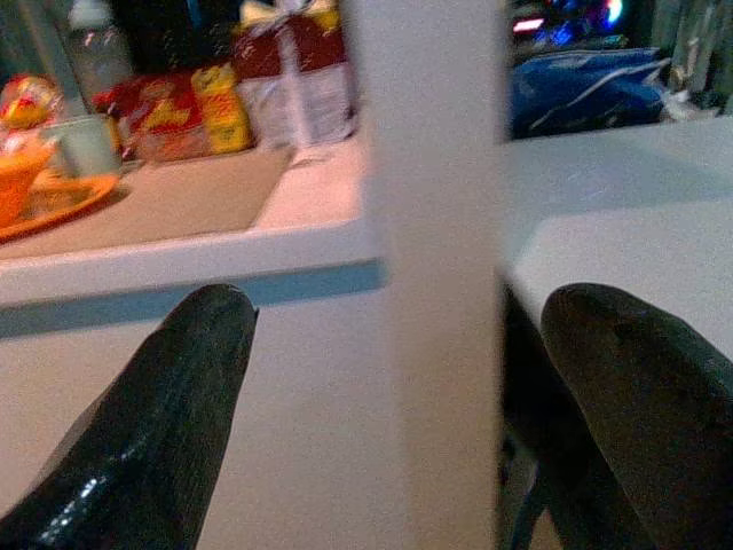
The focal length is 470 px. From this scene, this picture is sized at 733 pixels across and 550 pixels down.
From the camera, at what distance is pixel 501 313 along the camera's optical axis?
371 millimetres

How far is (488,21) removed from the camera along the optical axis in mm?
267

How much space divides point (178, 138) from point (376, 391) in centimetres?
47.4

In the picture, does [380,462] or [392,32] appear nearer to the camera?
[392,32]

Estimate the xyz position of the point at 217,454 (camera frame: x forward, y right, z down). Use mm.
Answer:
(77, -25, 31)

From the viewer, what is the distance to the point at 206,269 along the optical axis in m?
0.34

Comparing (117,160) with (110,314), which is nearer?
(110,314)

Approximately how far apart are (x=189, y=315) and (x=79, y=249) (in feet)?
1.19

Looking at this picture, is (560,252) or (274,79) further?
(274,79)

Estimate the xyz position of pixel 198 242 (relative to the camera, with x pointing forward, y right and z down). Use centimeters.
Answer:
(34.1, -12.4, -2.1)

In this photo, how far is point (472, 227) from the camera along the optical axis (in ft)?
1.08

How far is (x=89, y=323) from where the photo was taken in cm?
38.0

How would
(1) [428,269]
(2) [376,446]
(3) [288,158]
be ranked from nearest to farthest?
(1) [428,269] → (2) [376,446] → (3) [288,158]

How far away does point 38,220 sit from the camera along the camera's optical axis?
1.425 feet

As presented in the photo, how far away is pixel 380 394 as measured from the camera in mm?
410

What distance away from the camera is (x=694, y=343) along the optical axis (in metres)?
0.07

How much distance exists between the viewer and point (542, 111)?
940 millimetres

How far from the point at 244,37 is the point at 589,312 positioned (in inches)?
25.21

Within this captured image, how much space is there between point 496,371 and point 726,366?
0.34m

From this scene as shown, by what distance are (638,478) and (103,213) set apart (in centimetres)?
50.8

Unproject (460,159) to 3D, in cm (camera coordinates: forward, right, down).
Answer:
(30.6, 6.3, -7.3)

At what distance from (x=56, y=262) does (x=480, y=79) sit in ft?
1.09

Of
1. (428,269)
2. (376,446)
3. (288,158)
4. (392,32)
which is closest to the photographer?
(392,32)
